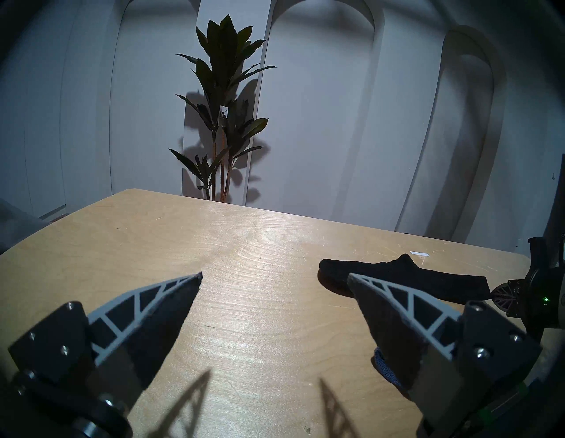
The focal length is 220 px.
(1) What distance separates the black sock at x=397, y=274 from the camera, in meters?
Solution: 0.309 meters
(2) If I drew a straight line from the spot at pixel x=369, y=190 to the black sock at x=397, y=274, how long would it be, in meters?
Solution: 1.491 meters
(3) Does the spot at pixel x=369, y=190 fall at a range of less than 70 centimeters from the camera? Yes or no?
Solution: No
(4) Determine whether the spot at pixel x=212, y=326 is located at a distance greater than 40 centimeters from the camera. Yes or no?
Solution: No
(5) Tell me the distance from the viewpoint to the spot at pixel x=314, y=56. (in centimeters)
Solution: 148.2 centimeters
